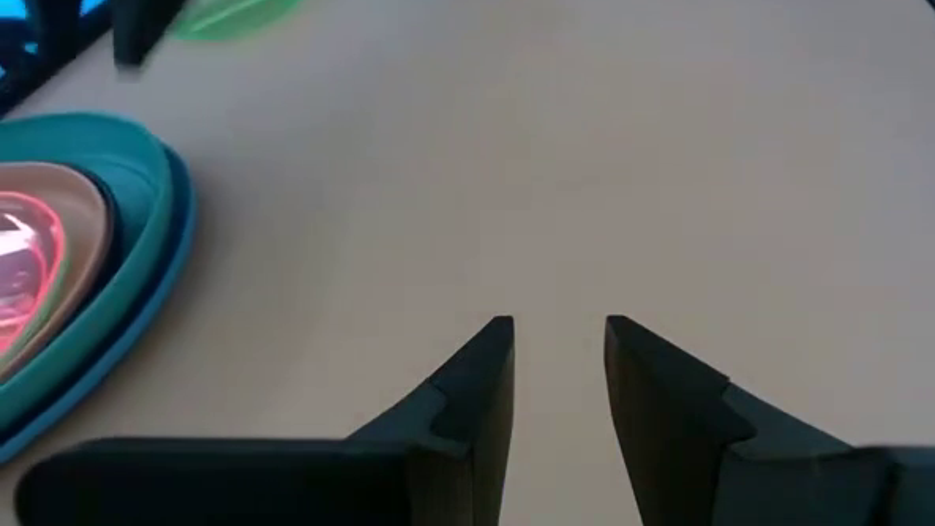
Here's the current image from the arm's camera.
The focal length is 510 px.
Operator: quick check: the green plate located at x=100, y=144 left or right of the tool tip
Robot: Left.
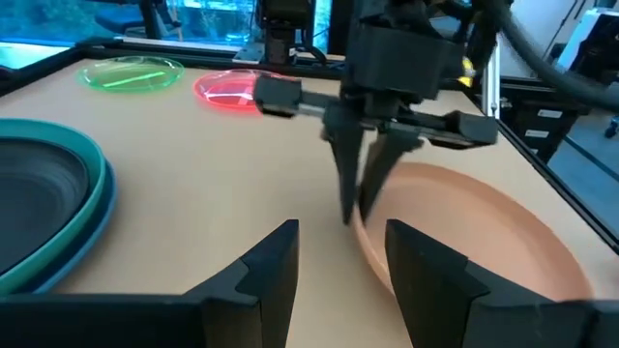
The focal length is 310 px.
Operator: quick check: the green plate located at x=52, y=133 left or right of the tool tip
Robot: Left.
